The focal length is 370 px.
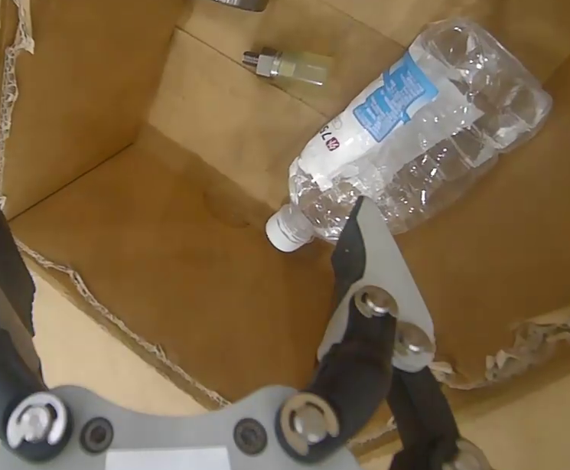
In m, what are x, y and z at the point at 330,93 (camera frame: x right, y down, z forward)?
(0.033, -0.097, 0.258)

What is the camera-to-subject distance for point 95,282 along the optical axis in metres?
0.215

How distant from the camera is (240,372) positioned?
241 millimetres

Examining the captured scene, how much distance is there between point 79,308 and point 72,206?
0.249 ft

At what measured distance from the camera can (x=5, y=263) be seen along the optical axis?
0.270 ft

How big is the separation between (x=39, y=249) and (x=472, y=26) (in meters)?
0.278

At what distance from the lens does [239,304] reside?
0.275 meters

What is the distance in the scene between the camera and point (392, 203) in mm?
248

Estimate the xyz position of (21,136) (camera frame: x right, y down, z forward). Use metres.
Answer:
(-0.136, -0.050, 0.160)

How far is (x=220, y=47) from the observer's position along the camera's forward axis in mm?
253

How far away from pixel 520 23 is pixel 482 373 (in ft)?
0.607

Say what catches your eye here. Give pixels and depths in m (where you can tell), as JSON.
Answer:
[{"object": "crumpled clear plastic bottle", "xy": [422, 135]}, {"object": "small fitting", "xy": [288, 64], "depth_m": 0.239}]

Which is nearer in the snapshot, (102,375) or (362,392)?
(362,392)

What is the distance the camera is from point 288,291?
31.1 centimetres

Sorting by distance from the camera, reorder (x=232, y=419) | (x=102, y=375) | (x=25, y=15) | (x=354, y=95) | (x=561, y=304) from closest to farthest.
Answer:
1. (x=232, y=419)
2. (x=25, y=15)
3. (x=561, y=304)
4. (x=102, y=375)
5. (x=354, y=95)

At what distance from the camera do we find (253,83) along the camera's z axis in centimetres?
26.4

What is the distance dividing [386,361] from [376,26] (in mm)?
215

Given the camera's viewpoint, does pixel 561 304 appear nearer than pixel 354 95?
Yes
